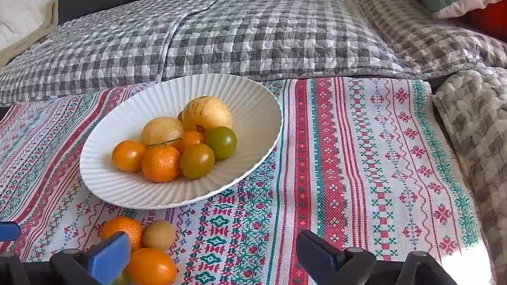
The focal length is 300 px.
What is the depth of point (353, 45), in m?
0.339
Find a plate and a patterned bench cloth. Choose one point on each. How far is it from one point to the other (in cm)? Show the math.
Plate: at (255, 110), depth: about 30.0 cm
Patterned bench cloth: at (361, 167), depth: about 24.8 cm
Offset in the image plane: about 11.0 cm
Depth offset = 30.0 - 24.8 = 5.2 cm
Total distance = sqrt(offset in the image plane^2 + depth offset^2) = sqrt(11.0^2 + 5.2^2) = 12.2 cm
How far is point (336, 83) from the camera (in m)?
0.318
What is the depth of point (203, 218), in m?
0.248
